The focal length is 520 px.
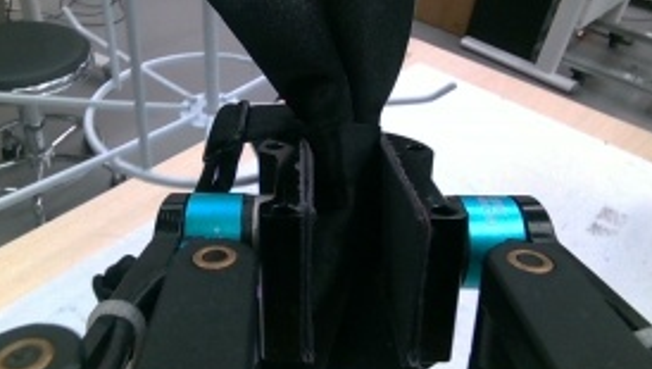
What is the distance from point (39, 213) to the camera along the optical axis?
47.82 inches

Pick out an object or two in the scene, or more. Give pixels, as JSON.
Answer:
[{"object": "black bow tie", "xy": [310, 20]}]

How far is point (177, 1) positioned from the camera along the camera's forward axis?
7.561 feet

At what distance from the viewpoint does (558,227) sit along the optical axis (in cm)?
48.8

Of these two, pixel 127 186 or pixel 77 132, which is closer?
pixel 127 186

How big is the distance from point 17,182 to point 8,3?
3.699ft

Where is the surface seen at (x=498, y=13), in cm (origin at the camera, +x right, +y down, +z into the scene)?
(69.8, -69.7, 210.3)

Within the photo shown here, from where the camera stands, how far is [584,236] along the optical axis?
1.586ft

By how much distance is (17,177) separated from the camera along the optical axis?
1252 millimetres

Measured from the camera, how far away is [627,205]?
528 mm

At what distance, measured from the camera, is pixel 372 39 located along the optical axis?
0.09 metres

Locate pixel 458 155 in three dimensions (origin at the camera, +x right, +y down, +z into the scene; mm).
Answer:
(138, -31, 555)

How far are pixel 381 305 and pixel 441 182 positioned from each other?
0.44 metres

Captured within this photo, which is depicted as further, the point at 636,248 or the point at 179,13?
the point at 179,13

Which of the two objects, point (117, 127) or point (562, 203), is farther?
point (117, 127)

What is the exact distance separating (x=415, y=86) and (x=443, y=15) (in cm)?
180.4

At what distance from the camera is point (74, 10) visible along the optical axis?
2.12 m

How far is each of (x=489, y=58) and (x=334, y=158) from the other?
7.418 ft
